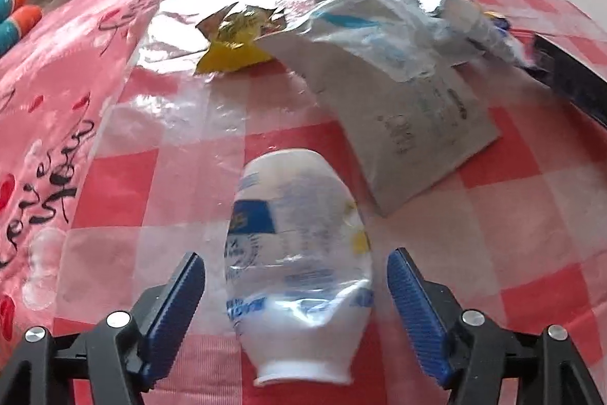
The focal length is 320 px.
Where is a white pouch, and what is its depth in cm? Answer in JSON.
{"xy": [296, 276], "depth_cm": 10.5}
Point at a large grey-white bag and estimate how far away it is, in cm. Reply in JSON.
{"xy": [408, 101], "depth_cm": 14.3}
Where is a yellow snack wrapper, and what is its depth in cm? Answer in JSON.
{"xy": [233, 45], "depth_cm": 20.7}
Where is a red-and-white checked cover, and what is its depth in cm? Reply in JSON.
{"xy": [530, 251], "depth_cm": 11.8}
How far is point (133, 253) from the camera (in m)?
0.145
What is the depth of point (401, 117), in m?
0.142
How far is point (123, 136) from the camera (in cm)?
19.8
